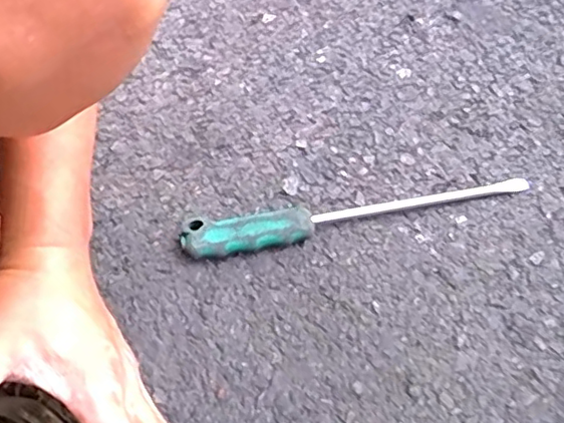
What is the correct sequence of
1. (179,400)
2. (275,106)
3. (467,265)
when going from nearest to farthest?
(179,400)
(467,265)
(275,106)

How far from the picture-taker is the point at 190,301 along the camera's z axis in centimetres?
43.2

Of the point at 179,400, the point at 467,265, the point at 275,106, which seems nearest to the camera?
the point at 179,400

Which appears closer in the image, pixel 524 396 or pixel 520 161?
pixel 524 396

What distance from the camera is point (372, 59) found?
52.5cm

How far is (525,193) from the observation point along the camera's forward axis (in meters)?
0.473

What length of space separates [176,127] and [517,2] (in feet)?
1.115

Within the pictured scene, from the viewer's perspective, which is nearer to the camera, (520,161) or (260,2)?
(520,161)

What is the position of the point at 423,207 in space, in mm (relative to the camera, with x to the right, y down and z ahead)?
(110, -3, 466)

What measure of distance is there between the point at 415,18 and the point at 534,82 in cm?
12.0

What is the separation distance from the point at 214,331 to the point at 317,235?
0.346 ft

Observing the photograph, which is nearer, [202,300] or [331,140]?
[202,300]

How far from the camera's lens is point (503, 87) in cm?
51.8

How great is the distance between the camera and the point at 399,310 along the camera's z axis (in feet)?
1.422

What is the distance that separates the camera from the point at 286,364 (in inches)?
16.35

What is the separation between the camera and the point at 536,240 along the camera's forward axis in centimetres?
46.0

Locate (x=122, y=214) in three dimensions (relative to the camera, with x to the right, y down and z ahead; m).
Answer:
(-0.122, 0.002, 0.458)

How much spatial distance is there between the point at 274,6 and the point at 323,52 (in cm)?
6.8

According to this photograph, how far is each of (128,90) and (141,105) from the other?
1.9 centimetres

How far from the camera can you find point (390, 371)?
1.364 feet

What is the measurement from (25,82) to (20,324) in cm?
19.4

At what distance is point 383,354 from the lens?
42.1 cm

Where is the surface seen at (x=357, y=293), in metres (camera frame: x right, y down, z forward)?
(0.056, 0.060, 0.438)
